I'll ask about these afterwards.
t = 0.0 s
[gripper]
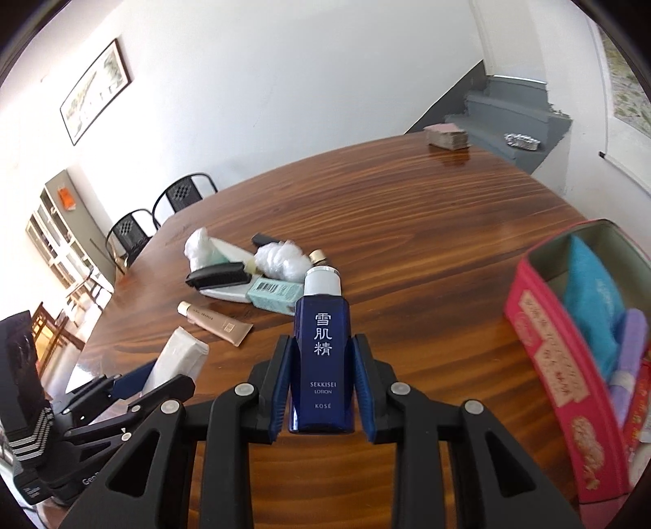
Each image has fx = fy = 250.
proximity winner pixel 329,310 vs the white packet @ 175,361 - Pixel 329,310
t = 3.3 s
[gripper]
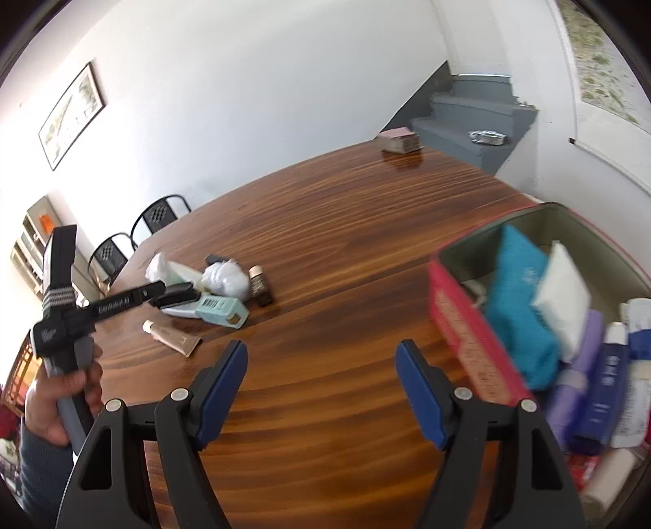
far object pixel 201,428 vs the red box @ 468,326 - The red box @ 468,326
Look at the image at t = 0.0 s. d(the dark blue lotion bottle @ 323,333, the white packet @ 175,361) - 12.0 cm
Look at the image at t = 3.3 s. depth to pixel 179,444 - 5.1 cm
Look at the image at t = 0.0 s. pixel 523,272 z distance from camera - 13.7 cm
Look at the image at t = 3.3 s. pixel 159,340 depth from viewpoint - 28.6 cm
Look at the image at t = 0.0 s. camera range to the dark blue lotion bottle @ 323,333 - 11.3 cm
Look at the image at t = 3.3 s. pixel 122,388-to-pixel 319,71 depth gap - 106.3 cm
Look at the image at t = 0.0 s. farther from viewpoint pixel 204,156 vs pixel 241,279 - Pixel 204,156
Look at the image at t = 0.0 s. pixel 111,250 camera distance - 185.5 cm
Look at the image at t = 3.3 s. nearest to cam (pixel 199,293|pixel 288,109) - Pixel 199,293
